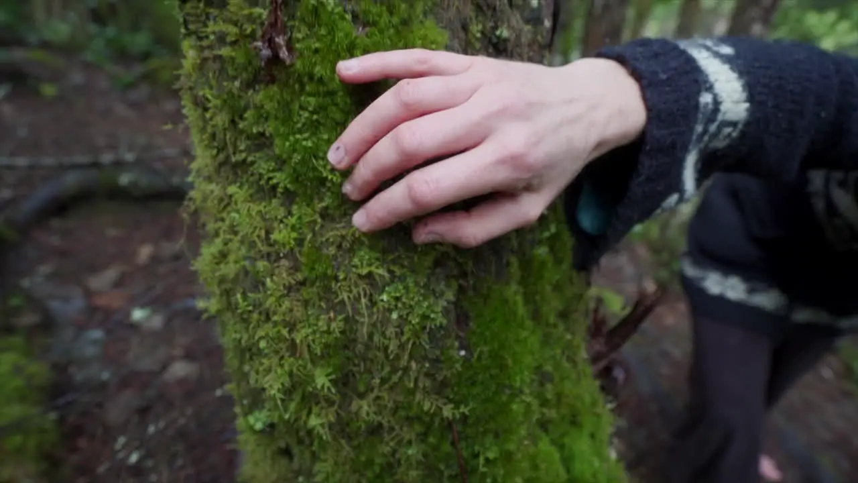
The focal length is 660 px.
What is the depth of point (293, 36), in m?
0.331
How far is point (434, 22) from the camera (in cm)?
34.6
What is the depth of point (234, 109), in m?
0.358
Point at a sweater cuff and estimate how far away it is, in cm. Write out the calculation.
Position in the image: (654, 145)
Edges: (594, 263), (678, 45)
Size in pixels = sqrt((678 - 594)^2 + (263 - 45)^2) = 234 px
True size: about 13.0 cm
Depth = focal length * true size / size in pixels = 660 * 13.0 / 234 = 36.7 cm
